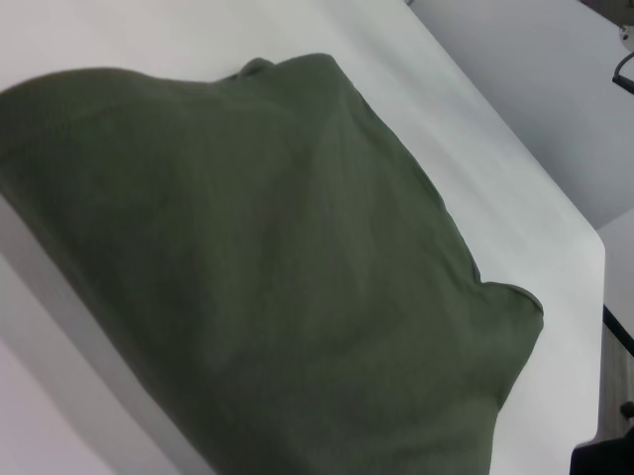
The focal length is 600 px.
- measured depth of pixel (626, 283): 2773 mm
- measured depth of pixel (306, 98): 329 mm
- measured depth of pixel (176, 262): 219 mm
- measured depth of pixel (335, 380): 247 mm
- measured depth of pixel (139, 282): 217 mm
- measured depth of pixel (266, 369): 231 mm
